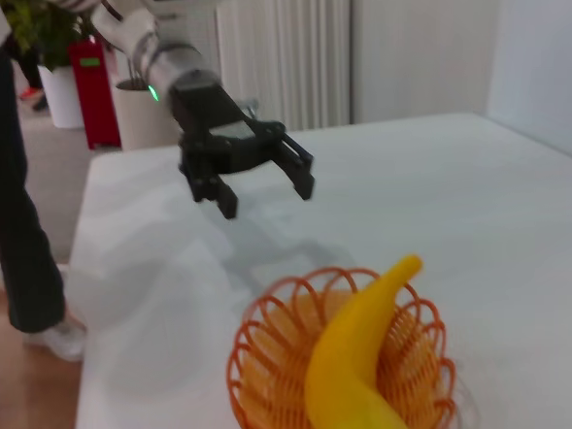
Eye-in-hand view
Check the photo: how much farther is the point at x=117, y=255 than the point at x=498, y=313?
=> 12.9 cm.
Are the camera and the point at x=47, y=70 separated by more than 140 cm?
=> Yes.
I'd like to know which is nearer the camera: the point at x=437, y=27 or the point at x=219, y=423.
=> The point at x=219, y=423.
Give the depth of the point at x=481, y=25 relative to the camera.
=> 104.3 cm.
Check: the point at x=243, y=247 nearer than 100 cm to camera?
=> Yes.
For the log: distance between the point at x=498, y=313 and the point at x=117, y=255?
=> 36.1 cm.
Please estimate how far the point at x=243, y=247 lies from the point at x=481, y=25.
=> 69.8 cm.
